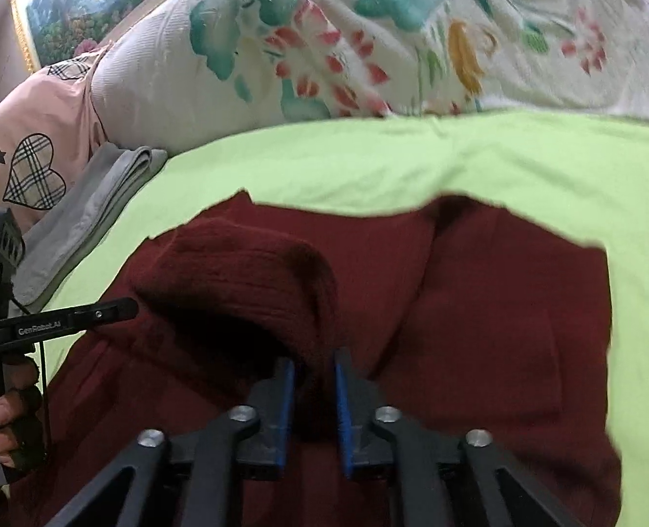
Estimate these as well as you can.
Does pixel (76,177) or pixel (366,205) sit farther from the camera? pixel (76,177)
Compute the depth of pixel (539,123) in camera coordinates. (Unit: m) around 0.310m
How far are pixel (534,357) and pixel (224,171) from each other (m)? around 0.466m
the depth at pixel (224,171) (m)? around 0.448m
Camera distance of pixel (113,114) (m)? around 0.549m
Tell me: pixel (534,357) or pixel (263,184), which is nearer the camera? pixel (534,357)
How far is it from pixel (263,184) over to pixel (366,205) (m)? around 0.152m
